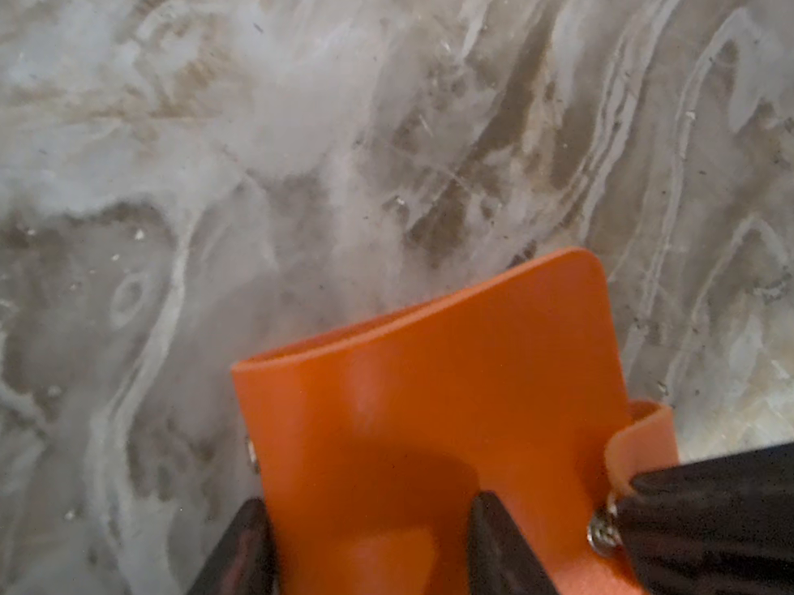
With respect to the fingers, the orange card holder at pixel (429, 411) is located on the right.
In the end effector frame, the vertical misalignment between the approach axis and the orange card holder at pixel (429, 411) is 2 cm up.
The orange card holder at pixel (429, 411) lies at roughly 9 cm from the camera.
